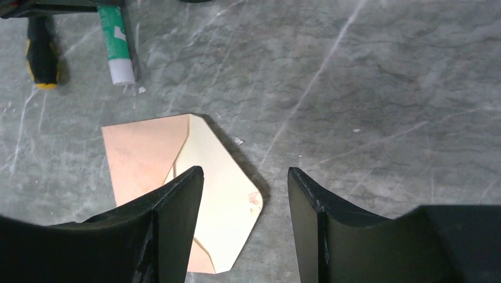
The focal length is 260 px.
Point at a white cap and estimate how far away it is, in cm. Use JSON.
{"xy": [120, 65], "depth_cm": 23.5}
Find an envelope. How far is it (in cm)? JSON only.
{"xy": [155, 147], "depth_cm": 25.5}
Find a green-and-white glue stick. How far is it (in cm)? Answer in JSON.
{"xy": [110, 13], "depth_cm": 23.1}
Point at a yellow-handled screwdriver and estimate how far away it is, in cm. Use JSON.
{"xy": [42, 61], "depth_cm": 26.3}
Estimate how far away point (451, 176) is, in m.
0.181
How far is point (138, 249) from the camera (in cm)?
7.0
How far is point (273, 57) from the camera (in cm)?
20.8
